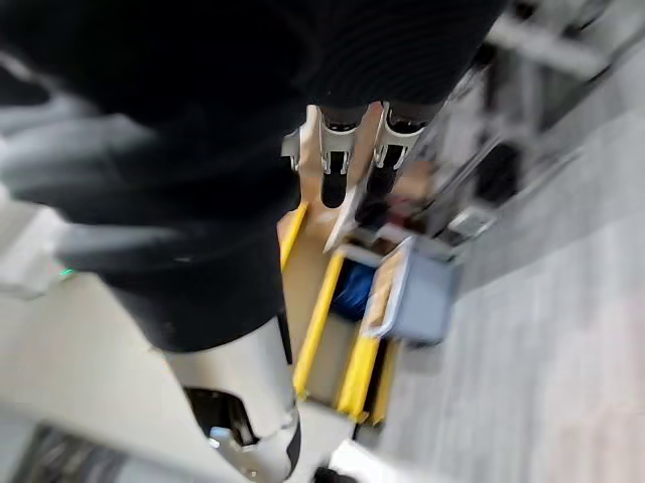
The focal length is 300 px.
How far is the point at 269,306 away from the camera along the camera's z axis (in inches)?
3.48

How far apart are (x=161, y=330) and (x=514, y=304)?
1297mm

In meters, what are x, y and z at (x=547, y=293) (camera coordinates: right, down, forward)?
(0.760, 0.135, 0.972)

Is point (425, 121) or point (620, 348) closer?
point (425, 121)

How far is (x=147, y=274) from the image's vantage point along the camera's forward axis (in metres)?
0.068

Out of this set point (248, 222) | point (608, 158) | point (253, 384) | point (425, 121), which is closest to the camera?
point (248, 222)

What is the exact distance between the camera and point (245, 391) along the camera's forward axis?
15.5 cm

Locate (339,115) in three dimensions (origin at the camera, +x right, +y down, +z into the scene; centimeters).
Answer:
(0.9, -4.6, 10.2)

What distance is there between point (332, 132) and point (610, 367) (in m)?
0.989

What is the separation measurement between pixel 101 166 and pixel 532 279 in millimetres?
1295

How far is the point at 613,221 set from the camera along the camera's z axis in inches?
32.53

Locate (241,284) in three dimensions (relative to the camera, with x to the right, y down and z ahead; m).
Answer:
(-0.018, 0.008, 0.077)

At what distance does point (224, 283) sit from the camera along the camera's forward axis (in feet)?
0.246

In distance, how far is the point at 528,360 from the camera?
963 millimetres

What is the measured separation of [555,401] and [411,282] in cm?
70.2

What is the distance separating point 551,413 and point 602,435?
0.149 metres

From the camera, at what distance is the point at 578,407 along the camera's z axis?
759mm

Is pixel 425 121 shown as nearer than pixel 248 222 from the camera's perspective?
No

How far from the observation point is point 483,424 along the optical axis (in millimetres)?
1068

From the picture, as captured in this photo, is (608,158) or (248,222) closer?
(248,222)

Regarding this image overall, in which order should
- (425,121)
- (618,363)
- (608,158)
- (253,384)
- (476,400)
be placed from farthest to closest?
(476,400) > (608,158) > (618,363) > (253,384) > (425,121)

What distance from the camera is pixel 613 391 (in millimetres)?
691
